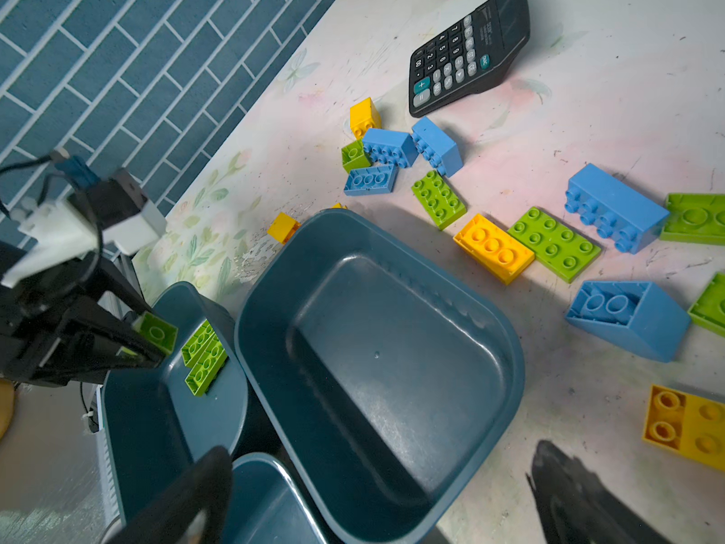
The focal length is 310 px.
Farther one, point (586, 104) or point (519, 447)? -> point (586, 104)
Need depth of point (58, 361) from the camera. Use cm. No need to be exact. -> 22 centimetres
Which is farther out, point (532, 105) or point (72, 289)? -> point (532, 105)
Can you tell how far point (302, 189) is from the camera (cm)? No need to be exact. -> 46 centimetres
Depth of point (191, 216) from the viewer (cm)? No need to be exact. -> 60 centimetres
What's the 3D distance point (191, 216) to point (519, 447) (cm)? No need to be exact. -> 62 centimetres
